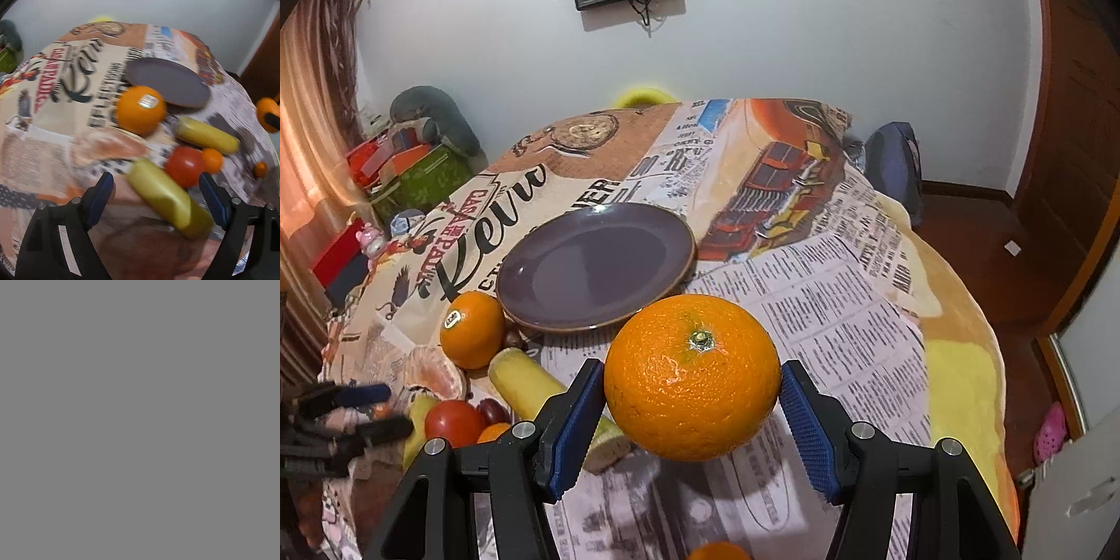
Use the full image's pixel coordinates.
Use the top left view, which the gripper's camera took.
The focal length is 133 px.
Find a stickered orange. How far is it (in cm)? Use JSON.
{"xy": [140, 113], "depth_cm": 15.2}
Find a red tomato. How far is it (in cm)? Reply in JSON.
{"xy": [184, 166], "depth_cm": 13.1}
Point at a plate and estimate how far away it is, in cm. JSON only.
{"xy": [167, 84], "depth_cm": 26.3}
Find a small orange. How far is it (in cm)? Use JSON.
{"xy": [212, 159], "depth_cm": 15.6}
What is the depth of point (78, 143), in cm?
14.2
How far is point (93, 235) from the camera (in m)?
0.099
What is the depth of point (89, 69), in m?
0.240
